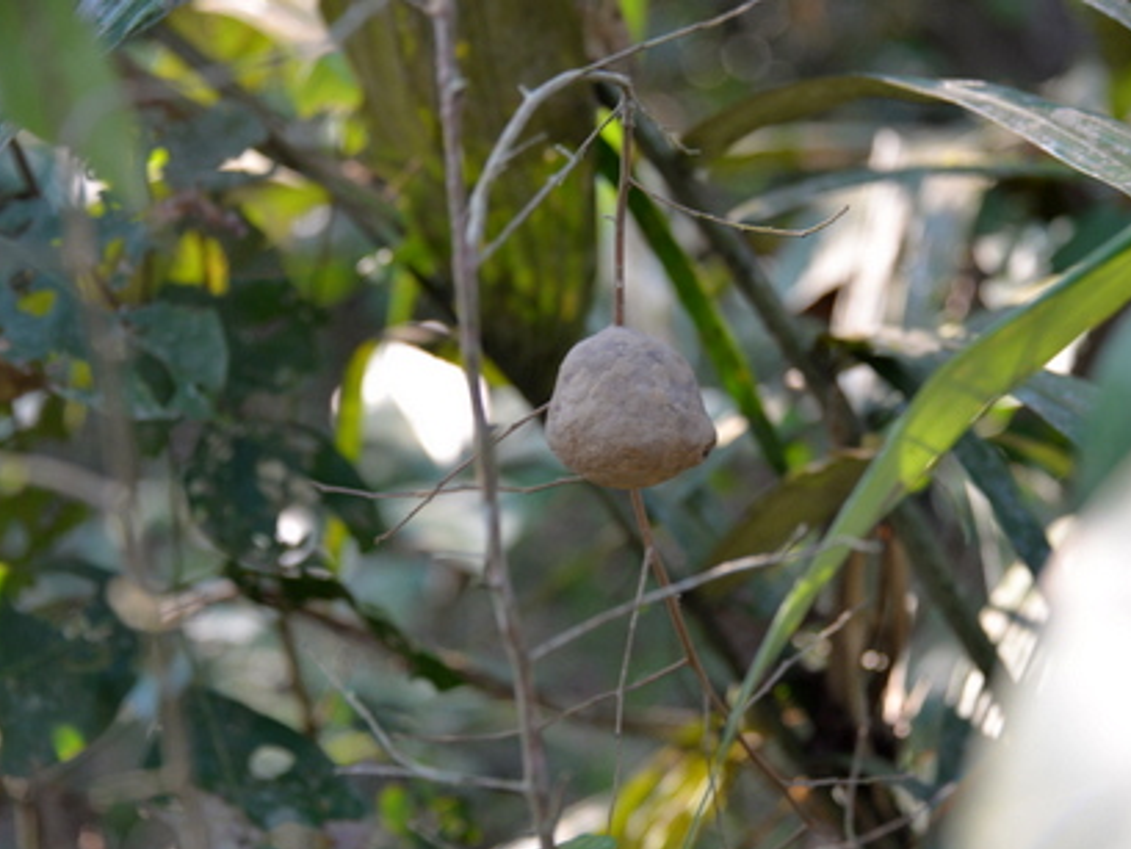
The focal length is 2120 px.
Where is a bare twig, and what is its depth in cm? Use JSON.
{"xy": [623, 211], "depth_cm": 44.3}
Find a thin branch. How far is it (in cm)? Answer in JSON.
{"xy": [670, 593], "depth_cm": 42.0}
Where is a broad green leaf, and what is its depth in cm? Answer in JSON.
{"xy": [996, 383], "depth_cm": 39.8}
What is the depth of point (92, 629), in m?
0.632
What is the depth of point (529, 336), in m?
0.613
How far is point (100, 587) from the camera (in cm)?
64.8
